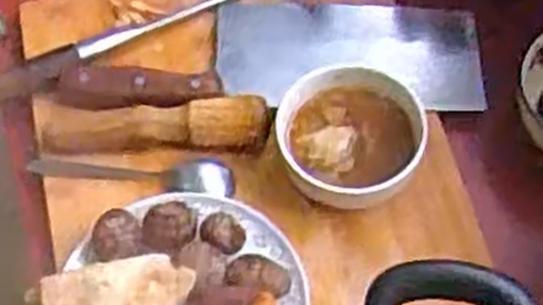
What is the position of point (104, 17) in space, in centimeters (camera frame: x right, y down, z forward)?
(-13.5, -10.9, 76.8)

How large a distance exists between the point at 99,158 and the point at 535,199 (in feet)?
1.09

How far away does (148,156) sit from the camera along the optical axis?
700 mm

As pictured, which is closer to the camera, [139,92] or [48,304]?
[48,304]

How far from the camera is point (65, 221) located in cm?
68.1

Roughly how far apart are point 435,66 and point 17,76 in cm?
32.7

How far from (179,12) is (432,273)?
0.37 meters

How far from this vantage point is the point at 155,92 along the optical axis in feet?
2.31

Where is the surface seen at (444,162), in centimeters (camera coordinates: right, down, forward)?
(13.6, 0.8, 72.0)

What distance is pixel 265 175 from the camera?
0.69m

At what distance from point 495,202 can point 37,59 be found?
14.71 inches

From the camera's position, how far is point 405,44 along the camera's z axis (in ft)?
2.49

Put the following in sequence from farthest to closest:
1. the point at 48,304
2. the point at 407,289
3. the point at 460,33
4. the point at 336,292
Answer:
the point at 460,33 > the point at 336,292 > the point at 48,304 > the point at 407,289

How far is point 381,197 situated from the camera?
663 millimetres

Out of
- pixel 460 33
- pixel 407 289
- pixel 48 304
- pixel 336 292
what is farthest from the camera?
pixel 460 33

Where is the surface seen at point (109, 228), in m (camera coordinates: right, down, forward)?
(-0.109, 0.051, 0.630)

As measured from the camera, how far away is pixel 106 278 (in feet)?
1.90

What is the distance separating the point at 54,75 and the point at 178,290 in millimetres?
216

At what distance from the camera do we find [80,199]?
0.69m

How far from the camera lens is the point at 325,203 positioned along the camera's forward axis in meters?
0.67

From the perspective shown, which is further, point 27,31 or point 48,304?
point 27,31

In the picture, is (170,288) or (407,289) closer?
(407,289)

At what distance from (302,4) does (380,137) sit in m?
0.17
